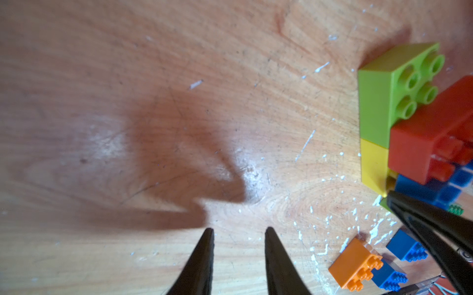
how far till the fingertips are even with the orange brick at pixel (350, 269)
[cm] Roughly is fine.
=> 4 cm
The orange brick at pixel (350, 269) — left of the gripper or not?
1. Yes
2. No
=> 2
wrist camera vertical offset from the gripper's centerline to the orange brick at pixel (350, 269)
1. up by 10 cm
2. down by 10 cm
=> 2
